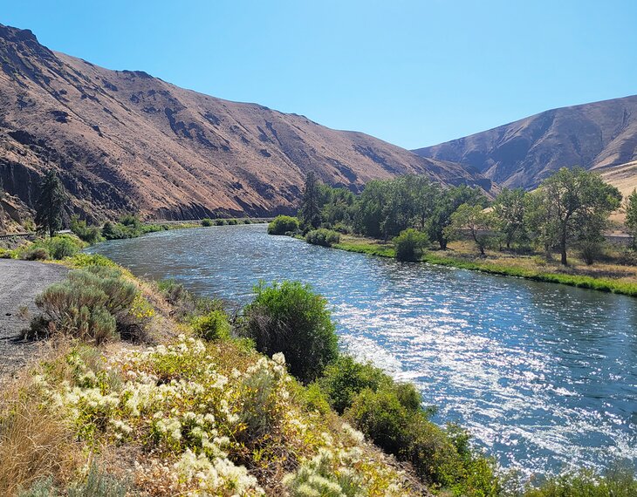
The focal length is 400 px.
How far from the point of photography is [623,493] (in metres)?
7.39

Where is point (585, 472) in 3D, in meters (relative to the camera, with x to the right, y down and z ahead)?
(5.97, 5.00, 8.84)

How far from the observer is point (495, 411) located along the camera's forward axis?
13.5 metres

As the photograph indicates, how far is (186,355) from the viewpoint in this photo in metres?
7.09

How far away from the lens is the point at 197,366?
6.89 m

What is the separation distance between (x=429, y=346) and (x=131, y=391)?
53.9 feet

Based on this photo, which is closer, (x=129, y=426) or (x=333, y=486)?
(x=333, y=486)

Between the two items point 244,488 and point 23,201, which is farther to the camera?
point 23,201

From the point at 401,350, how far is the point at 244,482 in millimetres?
15765

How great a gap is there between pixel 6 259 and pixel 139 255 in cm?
2267

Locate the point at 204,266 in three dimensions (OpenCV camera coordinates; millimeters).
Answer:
(-11756, 1847, 40875)

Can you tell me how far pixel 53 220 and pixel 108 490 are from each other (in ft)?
186

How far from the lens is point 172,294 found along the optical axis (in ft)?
66.5

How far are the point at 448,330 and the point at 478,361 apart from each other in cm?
414

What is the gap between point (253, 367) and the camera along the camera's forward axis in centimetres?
612

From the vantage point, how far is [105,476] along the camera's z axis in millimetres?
3646

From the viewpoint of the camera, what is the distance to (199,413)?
205 inches

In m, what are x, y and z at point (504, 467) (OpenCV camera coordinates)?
(4.91, 5.79, 10.44)

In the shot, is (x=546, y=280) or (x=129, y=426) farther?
(x=546, y=280)

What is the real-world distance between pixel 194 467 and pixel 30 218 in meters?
80.9

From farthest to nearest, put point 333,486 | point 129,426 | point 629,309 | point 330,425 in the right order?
point 629,309
point 330,425
point 129,426
point 333,486

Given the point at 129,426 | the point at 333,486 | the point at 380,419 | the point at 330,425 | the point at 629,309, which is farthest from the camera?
the point at 629,309

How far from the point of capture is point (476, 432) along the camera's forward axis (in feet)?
39.8
